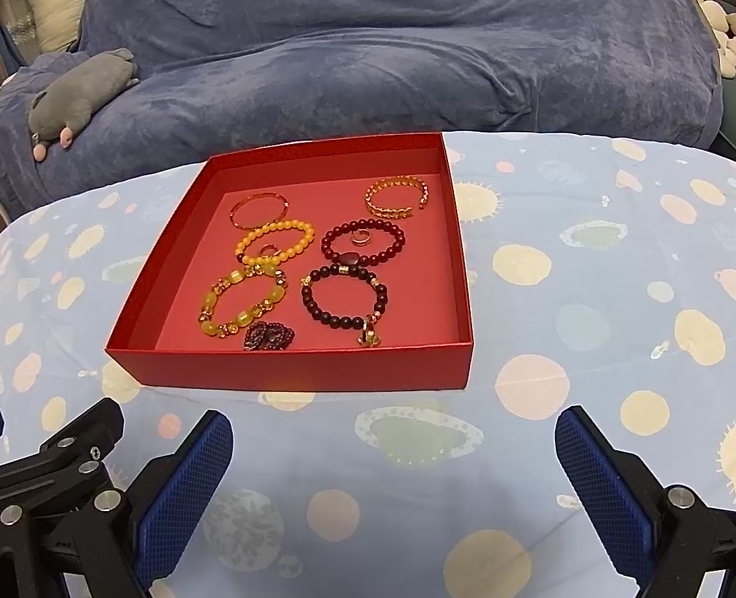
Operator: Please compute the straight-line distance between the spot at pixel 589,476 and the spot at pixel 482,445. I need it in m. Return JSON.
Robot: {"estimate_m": 0.140}
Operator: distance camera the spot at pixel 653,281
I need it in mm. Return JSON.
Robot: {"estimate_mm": 268}
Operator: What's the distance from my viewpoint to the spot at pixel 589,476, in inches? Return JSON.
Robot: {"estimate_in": 3.1}
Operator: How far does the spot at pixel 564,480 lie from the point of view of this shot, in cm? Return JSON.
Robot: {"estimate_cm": 18.9}
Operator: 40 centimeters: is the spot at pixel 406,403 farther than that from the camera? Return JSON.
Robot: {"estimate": false}
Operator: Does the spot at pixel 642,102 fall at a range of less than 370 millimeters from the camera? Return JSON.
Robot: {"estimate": false}
